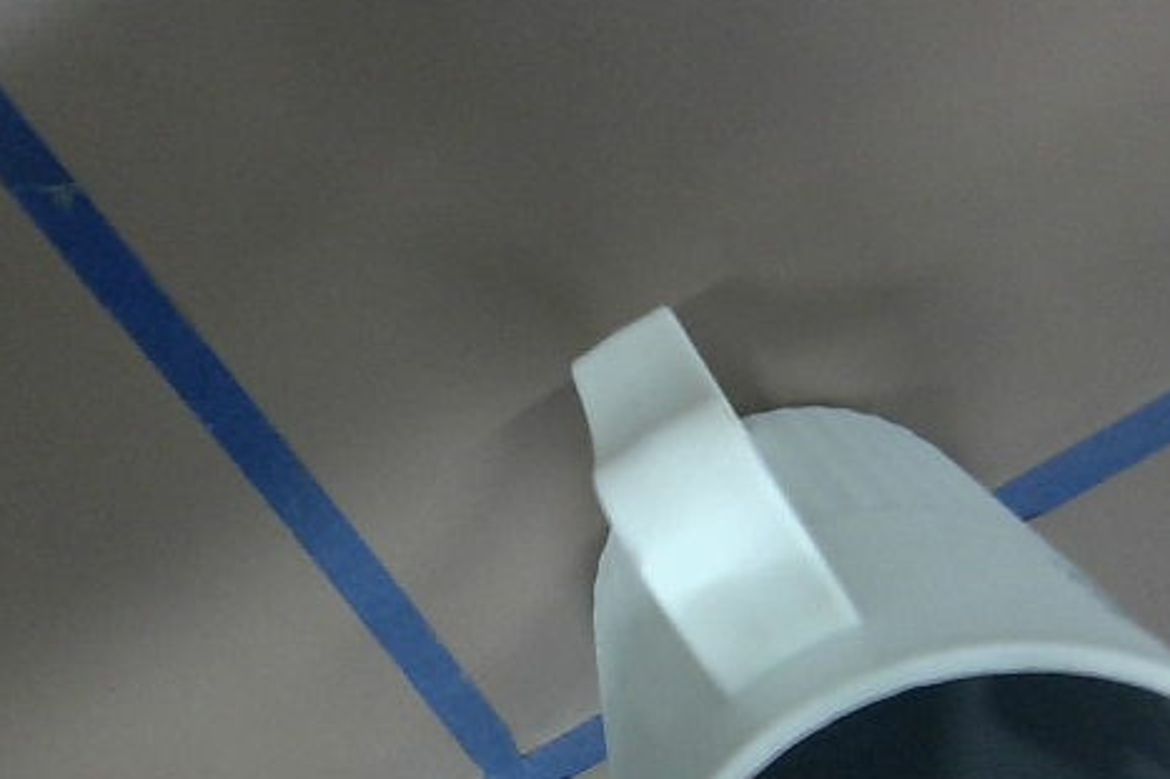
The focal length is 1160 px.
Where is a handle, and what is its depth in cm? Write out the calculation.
Location: (720, 547)
Edge pixels: (624, 547), (763, 461)
Span in pixels = √((763 - 624)² + (547 - 461)²) = 163 px
True span ≈ 1.8 cm
Depth = focal length × true span / span in pixels = 1160 × 1.8 / 163 = 12.8 cm
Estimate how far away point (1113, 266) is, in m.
0.204
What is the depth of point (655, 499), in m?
0.131
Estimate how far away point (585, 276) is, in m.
0.199
